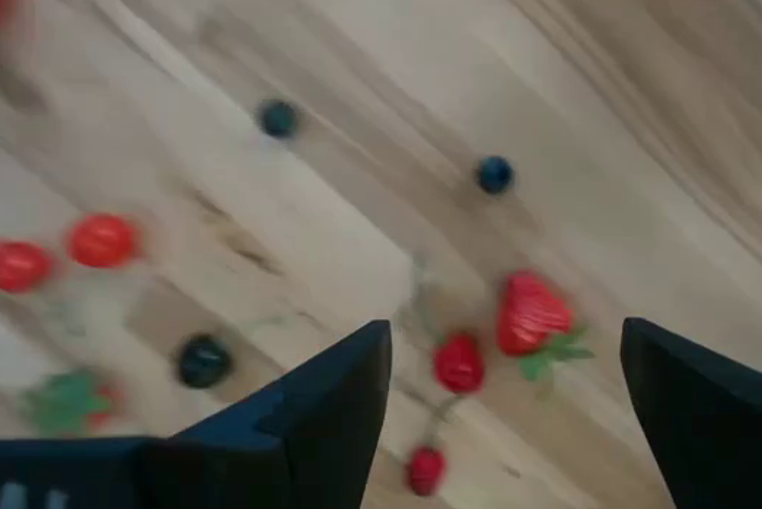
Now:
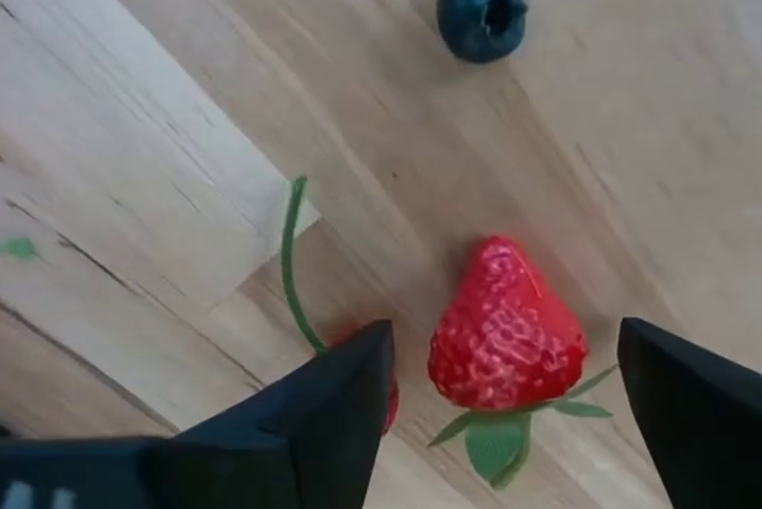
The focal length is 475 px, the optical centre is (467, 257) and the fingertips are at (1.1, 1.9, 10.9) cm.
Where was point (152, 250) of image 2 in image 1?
[344, 308]
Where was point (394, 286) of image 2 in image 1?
[473, 308]
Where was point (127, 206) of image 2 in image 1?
[334, 288]
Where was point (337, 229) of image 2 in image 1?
[440, 283]
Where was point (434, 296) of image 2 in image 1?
[495, 309]
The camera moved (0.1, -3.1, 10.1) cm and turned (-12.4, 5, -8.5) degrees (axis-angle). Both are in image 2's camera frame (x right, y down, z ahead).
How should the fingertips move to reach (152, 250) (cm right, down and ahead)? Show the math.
Same point in image 1: (344, 308)
Lens distortion: small
Without the rotation = (344, 308) rotated by (12.4, -5, 8.5) degrees = (299, 183)
Parallax in x = 299 - 152 = 147 px
Pixels from centre = 299 - 467 = -168 px
Depth = (focal length · move right - pixels from centre · move ahead) / parallax = (475 · 0.1 - (-168) · 10.1) / 147 = (47.5 - (-1696.8)) / 147 = 1744.3 / 147 = 11.9 cm
Right of the camera = (x - centre x) · depth / focal length = (152 - 467) · 11.9 / 475 = -7.9 cm
Down from the camera = (y - centre y) · depth / focal length = (250 - 257) · 11.9 / 475 = -0.2 cm
Offset = (right, down, depth) - fingertips = (-7.9, -0.2, 11.9) - (1.1, 1.9, 10.9) = (-9.0, -2.1, 1.0) cm
If I closed now, would that point be between the fingertips? no
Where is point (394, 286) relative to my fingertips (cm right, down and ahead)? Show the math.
Same point in image 1: (473, 308)
Lens distortion: small
Without the rotation = (473, 308) rotated by (12.4, -5, 8.5) degrees = (431, 202)
Parallax in y = 202 - 286 = -84 px
Pixels from centre = 202 - 257 = -55 px
Depth = (focal length · move down - pixels from centre · move ahead) / parallax = (475 · (-3.1) - (-55) · 10.1) / (-84) = (-1472.5 - (-555.5)) / (-84) = -917 / (-84) = 10.9 cm
Right of the camera = (x - centre x) · depth / focal length = (394 - 467) · 10.9 / 475 = -1.7 cm
Down from the camera = (y - centre y) · depth / focal length = (286 - 257) · 10.9 / 475 = 0.7 cm
Offset = (right, down, depth) - fingertips = (-1.7, 0.7, 10.9) - (1.1, 1.9, 10.9) = (-2.8, -1.2, 0.0) cm
If I closed now, would that point be between the fingertips? maybe
